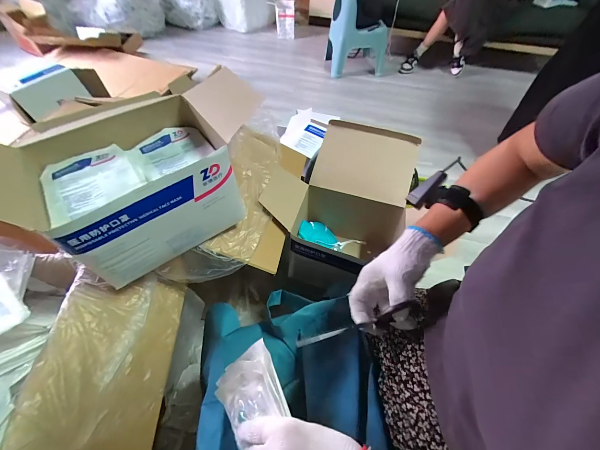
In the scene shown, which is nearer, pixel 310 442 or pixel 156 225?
pixel 310 442

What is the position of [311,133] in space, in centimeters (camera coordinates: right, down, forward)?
(5.1, -40.0, 118.2)

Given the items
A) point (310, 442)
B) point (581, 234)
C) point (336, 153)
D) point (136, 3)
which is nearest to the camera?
point (581, 234)

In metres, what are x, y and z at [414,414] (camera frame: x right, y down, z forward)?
(0.146, 0.242, 0.344)

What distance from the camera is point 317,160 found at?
32.22 inches

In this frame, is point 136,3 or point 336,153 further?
point 136,3

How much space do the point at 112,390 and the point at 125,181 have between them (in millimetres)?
333

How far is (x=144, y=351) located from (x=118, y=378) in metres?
0.055

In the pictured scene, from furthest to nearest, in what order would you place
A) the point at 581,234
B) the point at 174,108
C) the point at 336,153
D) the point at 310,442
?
the point at 336,153 → the point at 174,108 → the point at 310,442 → the point at 581,234

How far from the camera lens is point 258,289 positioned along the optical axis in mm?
1079

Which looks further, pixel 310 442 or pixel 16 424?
pixel 16 424

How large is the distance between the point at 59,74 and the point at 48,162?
1077 mm

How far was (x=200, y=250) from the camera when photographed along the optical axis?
1.742 feet

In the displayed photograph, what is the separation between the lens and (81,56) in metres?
1.628

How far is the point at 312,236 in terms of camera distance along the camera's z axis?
777 mm

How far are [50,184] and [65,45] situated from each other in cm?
179.8

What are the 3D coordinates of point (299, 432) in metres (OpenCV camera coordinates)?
(-0.001, 0.190, 0.248)

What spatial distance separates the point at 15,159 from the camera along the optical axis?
1.323ft

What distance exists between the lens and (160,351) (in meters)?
0.515

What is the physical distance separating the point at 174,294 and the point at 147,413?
21.1 cm

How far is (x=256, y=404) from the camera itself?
0.296 meters

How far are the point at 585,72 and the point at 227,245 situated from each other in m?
1.590

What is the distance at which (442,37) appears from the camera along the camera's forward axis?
2.247 m
